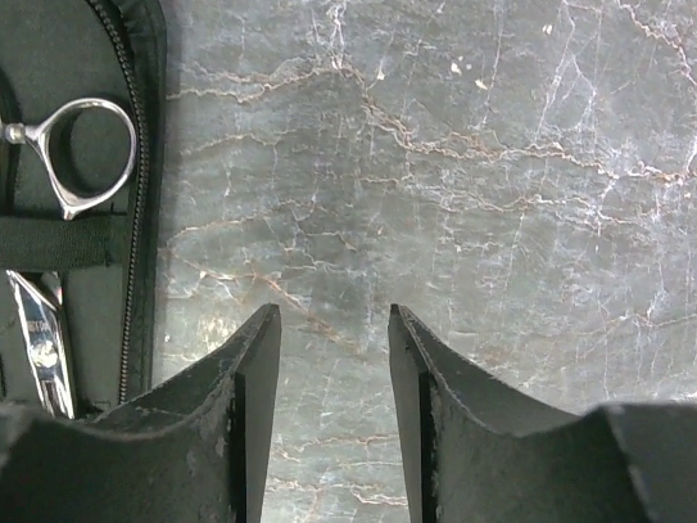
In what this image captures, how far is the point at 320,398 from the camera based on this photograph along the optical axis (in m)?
0.190

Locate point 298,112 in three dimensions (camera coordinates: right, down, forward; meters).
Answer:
(-0.015, -0.046, 0.153)

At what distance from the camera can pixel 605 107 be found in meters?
0.179

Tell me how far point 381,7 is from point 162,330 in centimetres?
12.4

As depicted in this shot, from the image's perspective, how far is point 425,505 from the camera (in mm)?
88

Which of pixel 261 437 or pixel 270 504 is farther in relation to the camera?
pixel 270 504

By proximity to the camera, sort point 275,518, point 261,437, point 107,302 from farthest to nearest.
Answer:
point 275,518
point 107,302
point 261,437

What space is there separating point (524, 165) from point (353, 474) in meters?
0.138

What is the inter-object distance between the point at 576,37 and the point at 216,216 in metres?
0.134

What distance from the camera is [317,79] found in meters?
0.151

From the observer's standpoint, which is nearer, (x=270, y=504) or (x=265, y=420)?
(x=265, y=420)

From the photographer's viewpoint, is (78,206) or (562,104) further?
(562,104)

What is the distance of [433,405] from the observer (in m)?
0.082

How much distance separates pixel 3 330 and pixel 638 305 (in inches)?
9.37

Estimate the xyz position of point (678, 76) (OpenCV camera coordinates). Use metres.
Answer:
(0.121, -0.068, 0.182)

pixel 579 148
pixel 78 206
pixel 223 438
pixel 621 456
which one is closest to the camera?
pixel 621 456

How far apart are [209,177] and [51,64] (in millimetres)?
51

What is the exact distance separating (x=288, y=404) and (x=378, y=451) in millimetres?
46

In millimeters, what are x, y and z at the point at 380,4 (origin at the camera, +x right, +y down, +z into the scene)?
(10, -77, 148)

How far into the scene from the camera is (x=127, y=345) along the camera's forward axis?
15.2 cm

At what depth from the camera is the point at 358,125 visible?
0.522 feet

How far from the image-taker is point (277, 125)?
15.3 centimetres

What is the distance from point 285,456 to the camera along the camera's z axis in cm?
19.5
